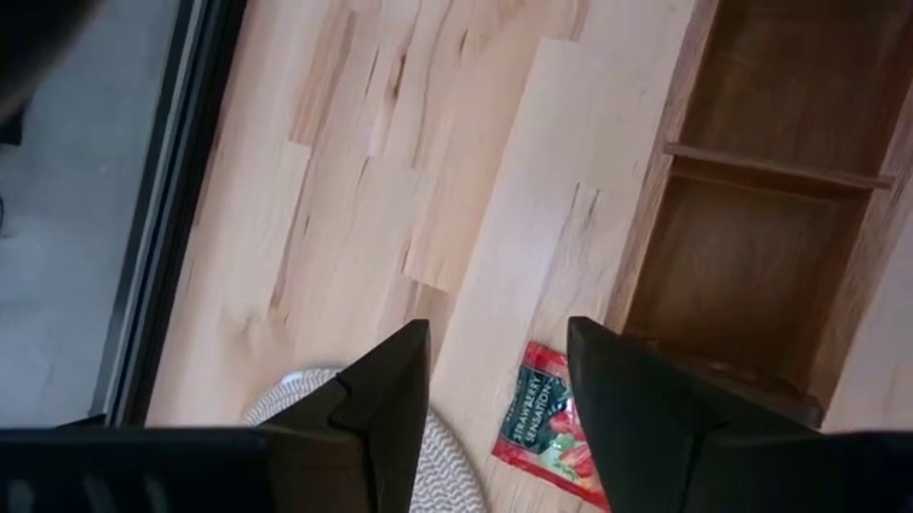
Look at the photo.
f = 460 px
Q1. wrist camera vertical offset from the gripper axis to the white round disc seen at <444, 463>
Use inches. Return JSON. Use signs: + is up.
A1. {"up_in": -5}

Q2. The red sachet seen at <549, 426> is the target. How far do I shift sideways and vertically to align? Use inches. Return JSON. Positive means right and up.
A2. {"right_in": 1, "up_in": -4}

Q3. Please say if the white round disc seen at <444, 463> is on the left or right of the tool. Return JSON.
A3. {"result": "left"}

